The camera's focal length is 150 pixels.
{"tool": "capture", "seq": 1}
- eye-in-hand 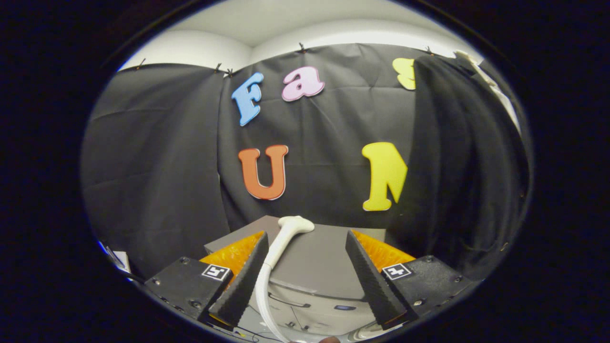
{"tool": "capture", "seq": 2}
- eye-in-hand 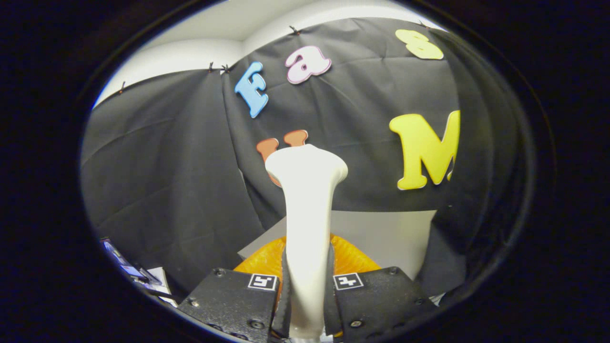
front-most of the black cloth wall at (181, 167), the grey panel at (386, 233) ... The grey panel
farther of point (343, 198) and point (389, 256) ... Point (343, 198)
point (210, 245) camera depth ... 63.5 centimeters
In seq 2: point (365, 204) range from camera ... 60.4 centimeters
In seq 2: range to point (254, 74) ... 61.1 centimeters
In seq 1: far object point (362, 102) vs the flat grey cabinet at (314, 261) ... Point (362, 102)
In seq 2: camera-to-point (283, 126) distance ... 65.7 centimeters
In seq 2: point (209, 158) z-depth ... 70.0 centimeters
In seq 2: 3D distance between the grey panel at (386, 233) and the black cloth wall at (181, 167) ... 89.3 centimeters
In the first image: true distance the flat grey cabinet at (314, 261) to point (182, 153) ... 83.2 centimeters
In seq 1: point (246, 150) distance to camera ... 74.9 centimeters
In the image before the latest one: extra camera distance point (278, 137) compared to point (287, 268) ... 45.0 centimeters
